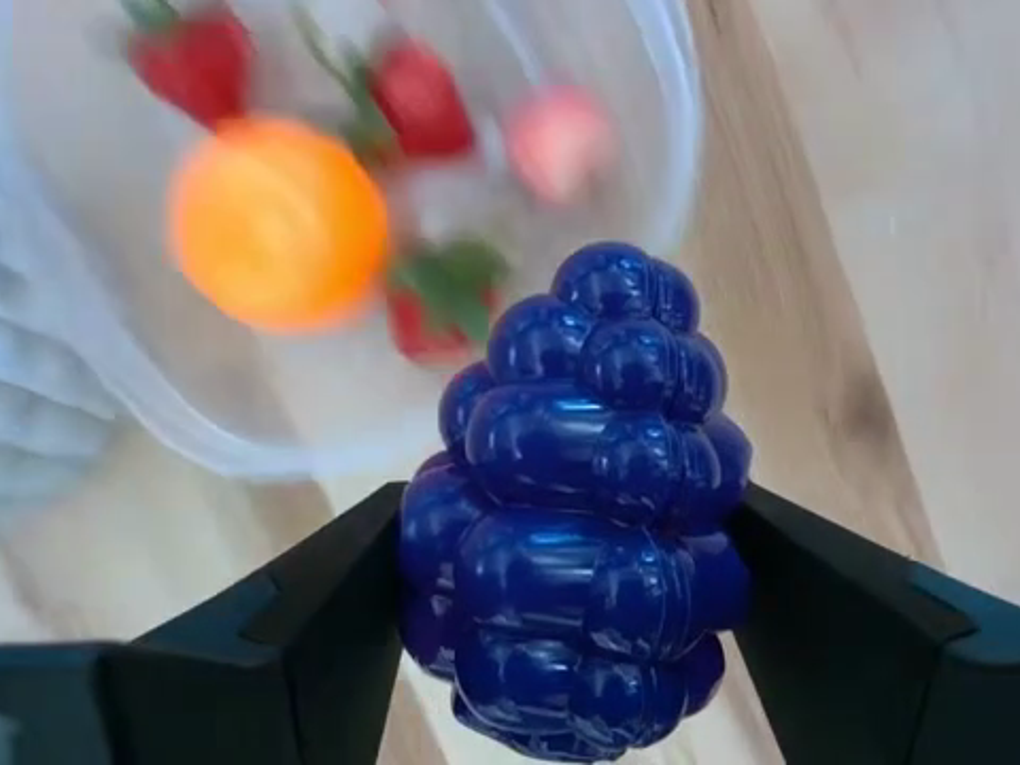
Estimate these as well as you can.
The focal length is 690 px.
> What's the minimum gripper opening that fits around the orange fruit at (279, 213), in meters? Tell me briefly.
0.053 m or so.
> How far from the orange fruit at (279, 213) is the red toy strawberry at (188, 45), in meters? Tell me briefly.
Close to 0.055 m.
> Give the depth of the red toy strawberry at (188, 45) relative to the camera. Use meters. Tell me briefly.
Somewhere near 0.176 m.
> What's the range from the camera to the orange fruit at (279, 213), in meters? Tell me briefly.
Looks like 0.165 m.
